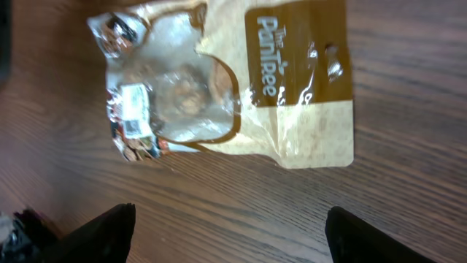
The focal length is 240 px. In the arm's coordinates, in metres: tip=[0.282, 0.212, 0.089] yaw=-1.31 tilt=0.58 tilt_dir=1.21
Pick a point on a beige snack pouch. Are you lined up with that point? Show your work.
Beige snack pouch: at (229, 70)
Going straight down, the gripper lands at: (287, 168)
Error right in the image ≈ -0.043 m
Error up in the image ≈ 0.071 m
Image right, in the arm's axes = (cos(yaw), sin(yaw)) = (cos(-1.31), sin(-1.31)) = (0.258, -0.966)
Image up, in the arm's axes = (-sin(yaw), cos(yaw)) = (0.966, 0.258)
Move = error right × image right + error up × image up = -0.043 × (0.258, -0.966) + 0.071 × (0.966, 0.258) = (0.057, 0.060) m
Goal = tip + move = (0.282, 0.212) + (0.057, 0.060) = (0.339, 0.272) m
Distance to move = √(0.057² + 0.060²) = 0.083 m
Lined up (within 0.02 m)? 0.083 ≥ 0.02, so no
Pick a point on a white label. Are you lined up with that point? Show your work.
White label: at (135, 102)
Going straight down, the gripper lands at: (287, 168)
Error right in the image ≈ -0.141 m
Error up in the image ≈ 0.047 m
Image right, in the arm's axes = (cos(yaw), sin(yaw)) = (cos(-1.31), sin(-1.31)) = (0.258, -0.966)
Image up, in the arm's axes = (-sin(yaw), cos(yaw)) = (0.966, 0.258)
Move = error right × image right + error up × image up = -0.141 × (0.258, -0.966) + 0.047 × (0.966, 0.258) = (0.009, 0.148) m
Goal = tip + move = (0.282, 0.212) + (0.009, 0.148) = (0.291, 0.360) m
Distance to move = √(0.009² + 0.148²) = 0.148 m
Lined up (within 0.02 m)? 0.148 ≥ 0.02, so no
